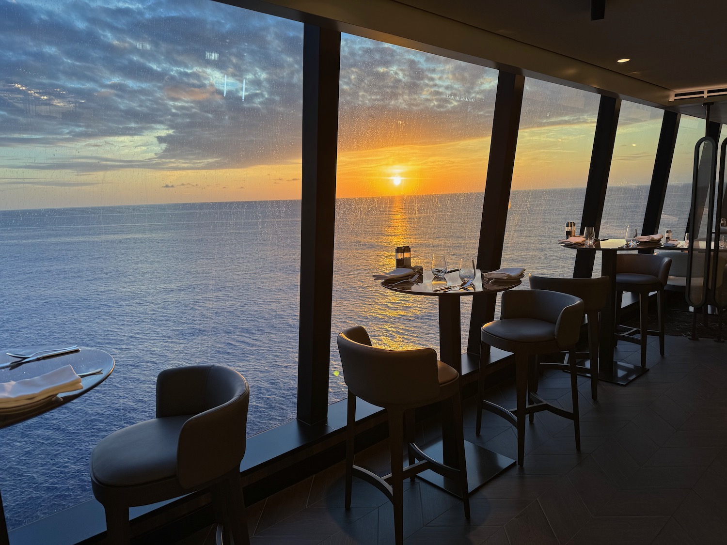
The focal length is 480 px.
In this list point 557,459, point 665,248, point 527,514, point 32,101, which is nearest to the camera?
point 32,101

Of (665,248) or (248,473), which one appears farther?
(665,248)

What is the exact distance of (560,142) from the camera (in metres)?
4.77

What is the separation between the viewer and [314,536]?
7.07 feet

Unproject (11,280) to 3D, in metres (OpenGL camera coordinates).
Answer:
(-1.46, -0.03, -1.98)

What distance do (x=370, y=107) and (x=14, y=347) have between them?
7.47 feet

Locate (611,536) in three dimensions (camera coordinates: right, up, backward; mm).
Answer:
(1095, -1167, -2109)

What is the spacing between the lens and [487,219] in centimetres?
364

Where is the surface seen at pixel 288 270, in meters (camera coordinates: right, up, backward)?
(-0.46, 0.01, -2.93)

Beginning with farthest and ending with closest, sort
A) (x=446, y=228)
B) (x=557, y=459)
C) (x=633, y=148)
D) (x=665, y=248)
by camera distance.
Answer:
1. (x=633, y=148)
2. (x=665, y=248)
3. (x=446, y=228)
4. (x=557, y=459)

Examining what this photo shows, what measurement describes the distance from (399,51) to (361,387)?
225 centimetres

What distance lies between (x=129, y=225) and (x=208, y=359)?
0.89m

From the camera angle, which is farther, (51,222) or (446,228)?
(446,228)

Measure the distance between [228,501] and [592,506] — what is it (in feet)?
5.73

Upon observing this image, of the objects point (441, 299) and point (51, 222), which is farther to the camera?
point (441, 299)

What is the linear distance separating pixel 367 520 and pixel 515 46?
10.1 ft

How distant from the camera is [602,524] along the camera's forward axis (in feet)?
7.18

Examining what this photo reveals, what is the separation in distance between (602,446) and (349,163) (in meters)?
2.31

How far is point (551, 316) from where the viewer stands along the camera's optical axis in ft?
9.93

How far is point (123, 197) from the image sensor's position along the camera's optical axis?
218 cm

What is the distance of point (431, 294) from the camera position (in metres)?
2.26

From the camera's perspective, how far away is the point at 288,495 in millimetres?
2463

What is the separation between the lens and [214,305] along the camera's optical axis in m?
2.71
